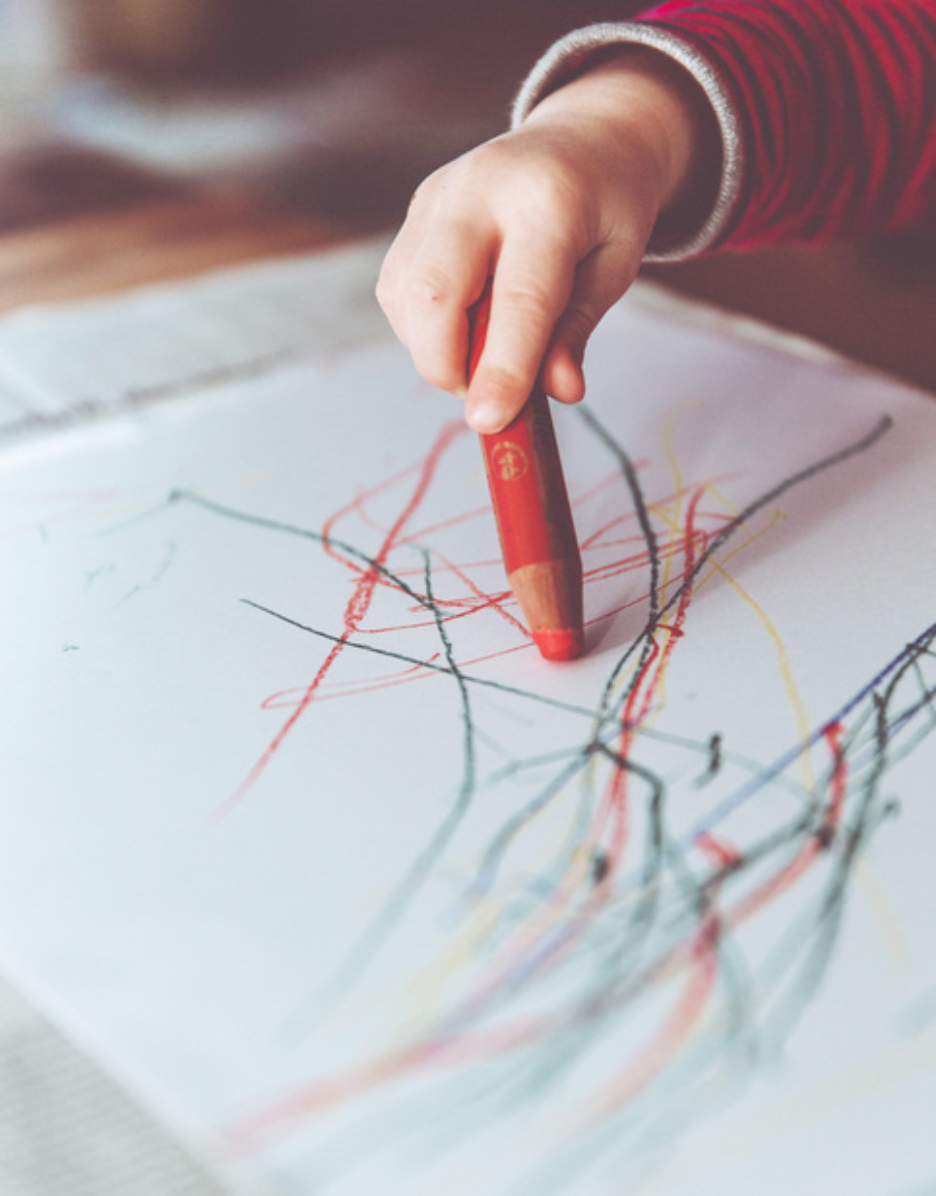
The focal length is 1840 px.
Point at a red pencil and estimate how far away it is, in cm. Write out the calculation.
Location: (531, 516)
Endpoints: (489, 280), (562, 660)
Size in the image = sqrt((562 - 489)**2 + (660 - 280)**2) = 387 px
Real size ~ 7.6 cm
Distance = focal length * real size / size in the image = 1840 * 7.6 / 387 = 36.1 cm
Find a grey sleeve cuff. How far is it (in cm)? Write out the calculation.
Location: (702, 76)
Endpoints: (572, 31), (735, 202)
Size in the image = sqrt((735 - 572)**2 + (202 - 31)**2) = 236 px
Real size ~ 5.6 cm
Distance = focal length * real size / size in the image = 1840 * 5.6 / 236 = 43.7 cm
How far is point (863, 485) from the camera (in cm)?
41.7
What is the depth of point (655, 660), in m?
0.361
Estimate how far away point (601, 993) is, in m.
0.294
